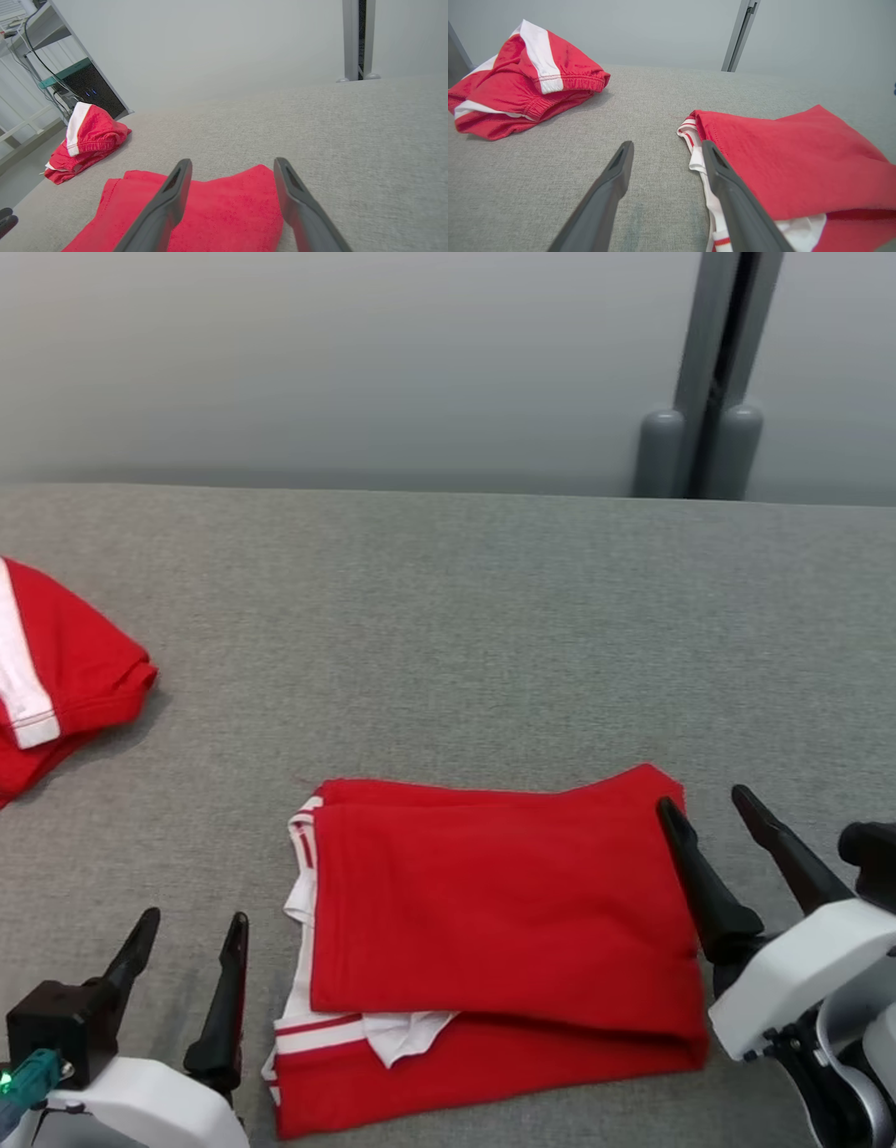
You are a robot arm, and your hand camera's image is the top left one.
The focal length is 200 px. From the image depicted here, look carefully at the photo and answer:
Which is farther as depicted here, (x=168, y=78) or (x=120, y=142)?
(x=168, y=78)

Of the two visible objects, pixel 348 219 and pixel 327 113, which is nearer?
pixel 348 219

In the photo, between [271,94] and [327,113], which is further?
[271,94]

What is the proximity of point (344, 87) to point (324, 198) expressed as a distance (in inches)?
8.15

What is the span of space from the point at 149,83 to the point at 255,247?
33.68 inches

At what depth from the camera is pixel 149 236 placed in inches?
2.51

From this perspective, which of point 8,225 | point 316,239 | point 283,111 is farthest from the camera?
point 283,111

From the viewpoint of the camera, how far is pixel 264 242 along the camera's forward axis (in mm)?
125

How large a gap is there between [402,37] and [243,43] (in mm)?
381

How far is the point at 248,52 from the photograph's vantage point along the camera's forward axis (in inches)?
23.78

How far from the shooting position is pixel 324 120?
24.3 centimetres

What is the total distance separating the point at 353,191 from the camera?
0.16 m

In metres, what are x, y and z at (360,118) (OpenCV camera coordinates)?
(0.153, -0.008, 0.224)

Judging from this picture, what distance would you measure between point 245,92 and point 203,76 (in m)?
0.16

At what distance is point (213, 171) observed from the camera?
23.5cm

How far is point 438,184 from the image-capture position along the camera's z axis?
0.14m

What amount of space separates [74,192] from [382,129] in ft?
1.44

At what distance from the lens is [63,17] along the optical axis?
0.79 metres

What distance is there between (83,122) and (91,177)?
3.99 inches

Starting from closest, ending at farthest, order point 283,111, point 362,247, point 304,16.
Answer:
point 362,247
point 283,111
point 304,16

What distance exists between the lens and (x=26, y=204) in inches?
14.96

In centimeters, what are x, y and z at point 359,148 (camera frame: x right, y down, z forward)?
(13.0, 2.1, 19.1)

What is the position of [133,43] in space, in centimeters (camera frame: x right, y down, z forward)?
(-33.9, -30.6, 76.6)
